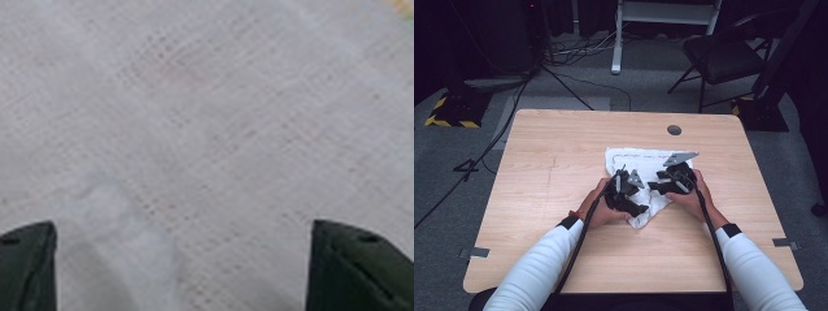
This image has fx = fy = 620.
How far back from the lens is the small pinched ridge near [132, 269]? About 0.114 meters.
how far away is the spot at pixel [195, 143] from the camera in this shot 0.144 meters from the camera.
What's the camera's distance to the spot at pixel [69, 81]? 0.152 meters.
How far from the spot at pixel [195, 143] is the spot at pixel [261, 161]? Approximately 0.015 meters.
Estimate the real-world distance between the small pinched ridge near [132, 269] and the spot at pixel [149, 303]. Around 0.008 meters, point to point.
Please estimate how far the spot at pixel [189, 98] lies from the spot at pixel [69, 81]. Close to 0.030 meters.
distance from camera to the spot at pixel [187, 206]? Estimated at 0.134 meters.
